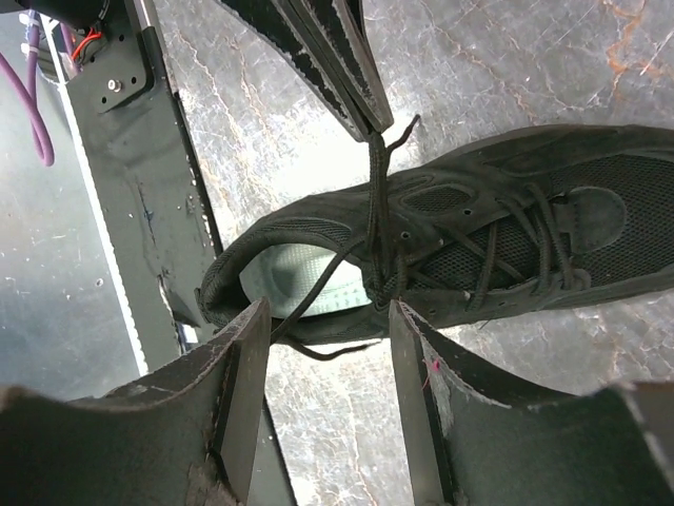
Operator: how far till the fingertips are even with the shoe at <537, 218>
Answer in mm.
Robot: ~48 millimetres
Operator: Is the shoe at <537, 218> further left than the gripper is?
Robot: nope
